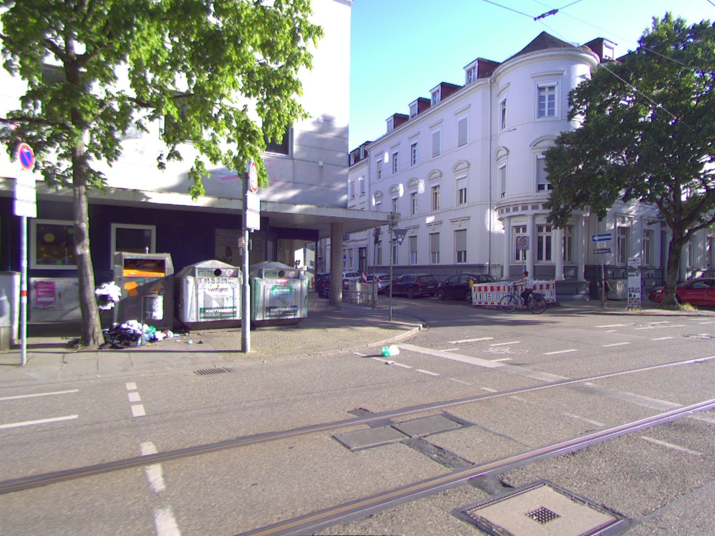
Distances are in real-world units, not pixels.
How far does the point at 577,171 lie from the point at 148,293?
55.6ft

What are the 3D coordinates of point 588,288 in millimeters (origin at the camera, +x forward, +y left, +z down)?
(25673, -13372, 1151)

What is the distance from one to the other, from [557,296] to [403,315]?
1256 cm

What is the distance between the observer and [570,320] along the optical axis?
13444 millimetres

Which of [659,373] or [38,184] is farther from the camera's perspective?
[38,184]

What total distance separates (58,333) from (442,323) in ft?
32.2

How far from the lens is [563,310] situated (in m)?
17.4

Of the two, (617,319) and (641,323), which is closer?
(641,323)

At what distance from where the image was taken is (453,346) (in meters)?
9.00

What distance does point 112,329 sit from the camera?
889 centimetres

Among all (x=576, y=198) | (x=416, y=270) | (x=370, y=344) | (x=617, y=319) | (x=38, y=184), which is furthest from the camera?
(x=416, y=270)

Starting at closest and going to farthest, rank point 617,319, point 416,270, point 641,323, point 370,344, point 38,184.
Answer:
point 370,344 < point 38,184 < point 641,323 < point 617,319 < point 416,270

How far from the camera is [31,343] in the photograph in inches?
329

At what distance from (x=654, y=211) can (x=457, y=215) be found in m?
10.7

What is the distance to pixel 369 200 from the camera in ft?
137

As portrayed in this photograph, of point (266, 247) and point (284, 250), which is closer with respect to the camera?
point (266, 247)

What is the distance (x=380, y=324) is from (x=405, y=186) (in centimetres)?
2541

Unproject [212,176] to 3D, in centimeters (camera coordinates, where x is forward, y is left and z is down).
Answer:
(1399, 461, -281)

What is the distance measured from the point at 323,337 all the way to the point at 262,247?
614 centimetres

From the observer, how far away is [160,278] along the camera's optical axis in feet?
32.7

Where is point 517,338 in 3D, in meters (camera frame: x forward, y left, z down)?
(10.17, -3.69, 1.56)

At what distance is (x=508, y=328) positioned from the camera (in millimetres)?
11705

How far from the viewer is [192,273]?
9.95m
